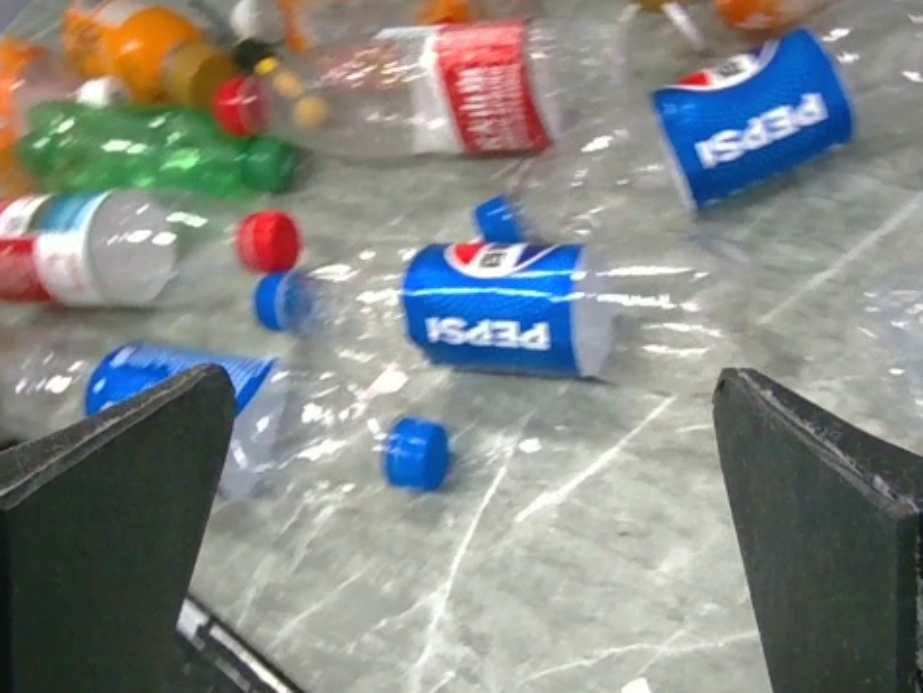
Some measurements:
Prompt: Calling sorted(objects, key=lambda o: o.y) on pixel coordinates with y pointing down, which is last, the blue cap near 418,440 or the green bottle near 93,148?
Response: the blue cap

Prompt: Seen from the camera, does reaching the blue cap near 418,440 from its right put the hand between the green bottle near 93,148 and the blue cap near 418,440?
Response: no

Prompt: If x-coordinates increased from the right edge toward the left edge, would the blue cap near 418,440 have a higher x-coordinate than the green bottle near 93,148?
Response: no

